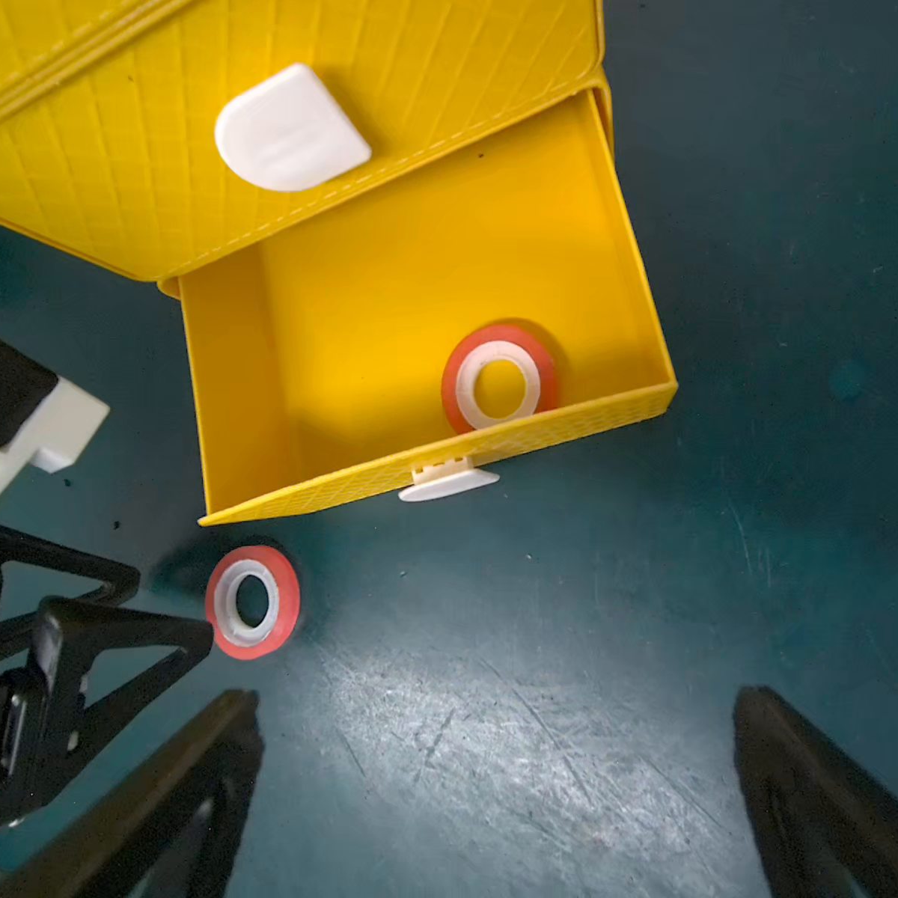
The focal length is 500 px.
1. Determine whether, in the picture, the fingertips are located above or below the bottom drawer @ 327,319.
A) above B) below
B
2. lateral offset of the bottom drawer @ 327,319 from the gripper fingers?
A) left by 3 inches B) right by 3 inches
A
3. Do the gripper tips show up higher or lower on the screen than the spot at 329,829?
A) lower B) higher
B
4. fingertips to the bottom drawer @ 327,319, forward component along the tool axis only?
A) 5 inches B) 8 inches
B
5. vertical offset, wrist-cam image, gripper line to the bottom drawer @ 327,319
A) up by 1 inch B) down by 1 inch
A
